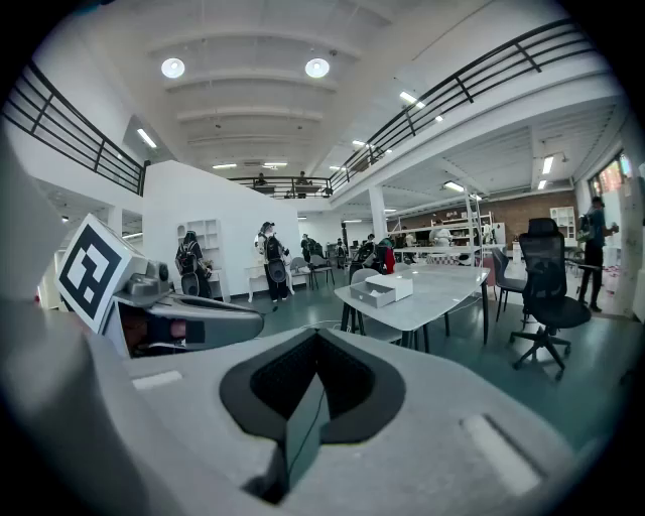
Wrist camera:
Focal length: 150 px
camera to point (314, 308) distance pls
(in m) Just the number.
2.425

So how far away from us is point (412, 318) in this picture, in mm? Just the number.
508

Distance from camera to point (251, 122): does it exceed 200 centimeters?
yes

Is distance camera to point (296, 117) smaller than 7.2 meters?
yes

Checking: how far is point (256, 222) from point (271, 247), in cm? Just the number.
92.2

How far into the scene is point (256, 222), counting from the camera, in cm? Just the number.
332.7

